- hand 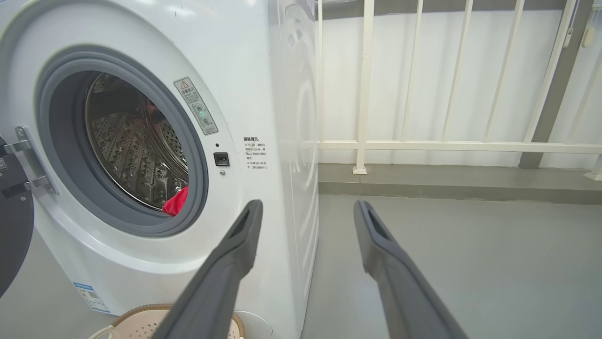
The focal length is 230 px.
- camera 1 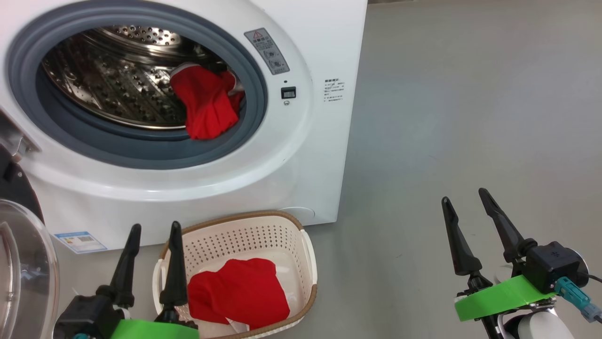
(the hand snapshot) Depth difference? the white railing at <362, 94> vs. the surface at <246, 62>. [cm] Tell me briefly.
About 85.3 centimeters further away.
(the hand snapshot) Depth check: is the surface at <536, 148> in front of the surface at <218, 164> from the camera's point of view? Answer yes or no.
no
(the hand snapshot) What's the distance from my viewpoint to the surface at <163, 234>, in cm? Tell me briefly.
The depth is 46.0 centimeters.
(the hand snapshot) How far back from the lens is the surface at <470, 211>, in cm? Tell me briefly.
103.9 centimeters or so.
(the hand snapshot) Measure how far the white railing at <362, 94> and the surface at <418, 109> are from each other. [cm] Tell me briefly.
33.1 centimeters
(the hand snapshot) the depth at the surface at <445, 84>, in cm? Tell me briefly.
Approximately 113.4 centimeters.
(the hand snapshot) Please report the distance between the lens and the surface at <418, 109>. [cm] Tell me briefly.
Its depth is about 120.7 centimeters.
